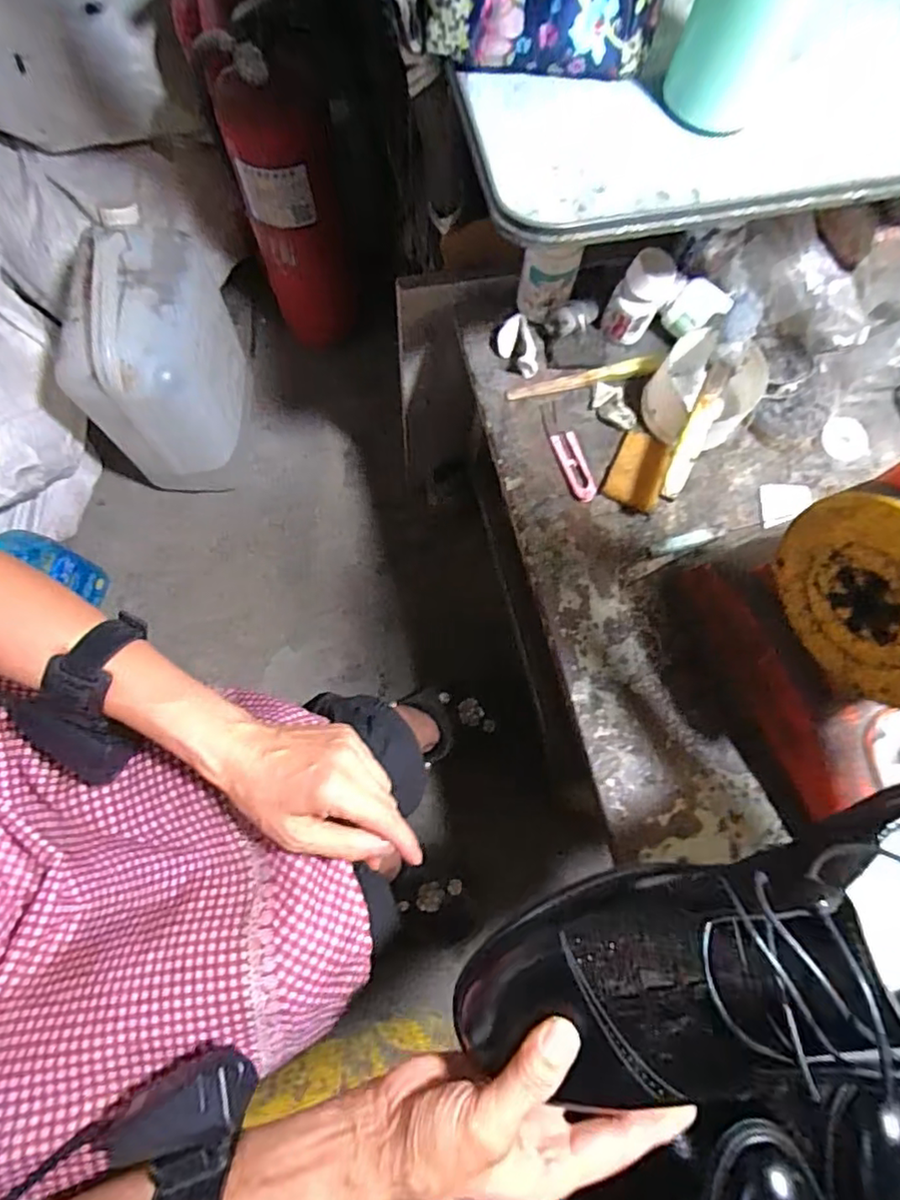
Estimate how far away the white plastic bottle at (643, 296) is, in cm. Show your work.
Edge pixels: (666, 252), (611, 342)
Real span ≈ 9.7 cm
Span in the image = √((666 − 611)² + (342 − 252)²) = 105 px
Focal length ≈ 590 px
Distance from the camera = focal length × real span ÷ span in the image = 590 × 9.7 ÷ 105 = 54.5 cm
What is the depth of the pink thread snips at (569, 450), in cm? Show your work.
Edge pixels: (549, 408), (588, 503)
Real span ≈ 9.4 cm
Span in the image = √((588 − 549)² + (503 − 408)²) = 103 px
Distance from the camera = focal length × real span ÷ span in the image = 590 × 9.4 ÷ 103 = 53.8 cm
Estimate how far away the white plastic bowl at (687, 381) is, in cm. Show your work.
Edge pixels: (716, 334), (646, 429)
Real span ≈ 10.7 cm
Span in the image = √((716 − 646)² + (429 − 334)²) = 118 px
Distance from the camera = focal length × real span ÷ span in the image = 590 × 10.7 ÷ 118 = 53.5 cm
